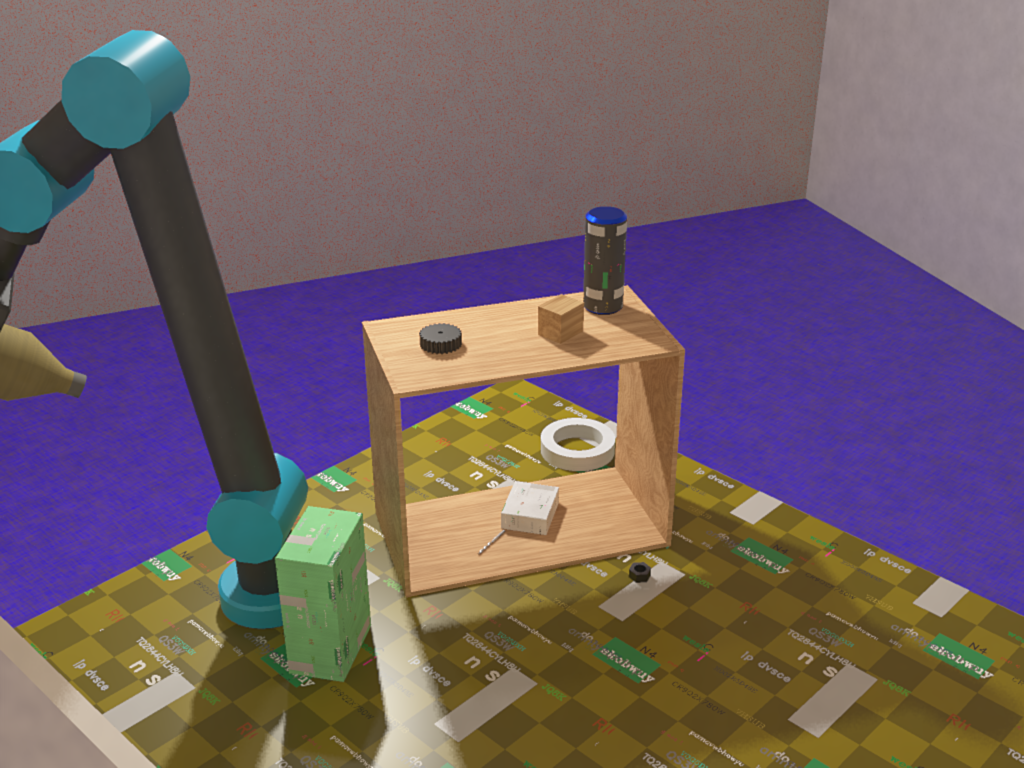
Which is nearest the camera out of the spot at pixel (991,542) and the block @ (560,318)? the block @ (560,318)
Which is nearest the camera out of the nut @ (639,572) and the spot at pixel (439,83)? the nut @ (639,572)
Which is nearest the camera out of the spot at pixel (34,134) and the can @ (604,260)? the spot at pixel (34,134)
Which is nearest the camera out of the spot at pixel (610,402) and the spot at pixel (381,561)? the spot at pixel (381,561)
